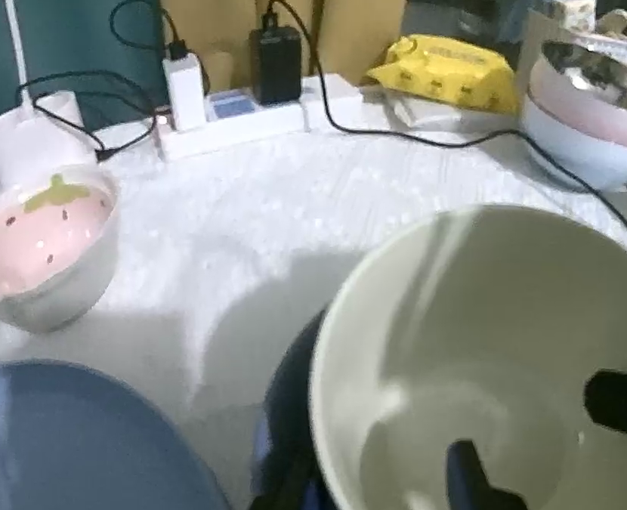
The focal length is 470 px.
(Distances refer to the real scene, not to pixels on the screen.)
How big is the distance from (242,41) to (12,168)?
0.232 metres

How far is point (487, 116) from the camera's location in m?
0.404

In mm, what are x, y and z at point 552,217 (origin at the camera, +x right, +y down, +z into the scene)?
(76, -14, 135)

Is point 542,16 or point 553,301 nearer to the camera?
point 553,301

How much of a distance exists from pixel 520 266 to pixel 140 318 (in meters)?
0.207

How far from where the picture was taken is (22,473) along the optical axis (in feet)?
0.553

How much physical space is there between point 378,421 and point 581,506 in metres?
0.078

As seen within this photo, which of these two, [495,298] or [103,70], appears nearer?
[495,298]

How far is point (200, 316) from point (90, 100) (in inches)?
11.49

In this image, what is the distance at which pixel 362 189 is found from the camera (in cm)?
34.7

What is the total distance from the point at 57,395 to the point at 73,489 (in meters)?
0.043

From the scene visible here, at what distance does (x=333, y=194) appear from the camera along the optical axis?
341 millimetres

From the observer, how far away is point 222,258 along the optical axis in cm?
29.4

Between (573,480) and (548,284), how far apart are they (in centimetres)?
7.2

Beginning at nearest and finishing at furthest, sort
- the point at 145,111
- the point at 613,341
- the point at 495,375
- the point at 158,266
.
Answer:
the point at 613,341 < the point at 495,375 < the point at 158,266 < the point at 145,111

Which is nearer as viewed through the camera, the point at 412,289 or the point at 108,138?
the point at 412,289

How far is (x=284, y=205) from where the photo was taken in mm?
333

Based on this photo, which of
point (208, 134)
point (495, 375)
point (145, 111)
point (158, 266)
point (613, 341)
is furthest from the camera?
point (145, 111)

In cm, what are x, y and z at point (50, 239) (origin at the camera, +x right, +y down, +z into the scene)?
(-18.7, -1.9, 29.2)

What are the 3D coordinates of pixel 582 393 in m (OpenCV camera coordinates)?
(0.099, 0.049, 0.145)

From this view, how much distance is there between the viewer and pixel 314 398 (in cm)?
9.7

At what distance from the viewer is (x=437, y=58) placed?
0.403 m

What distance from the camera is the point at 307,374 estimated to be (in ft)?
0.437
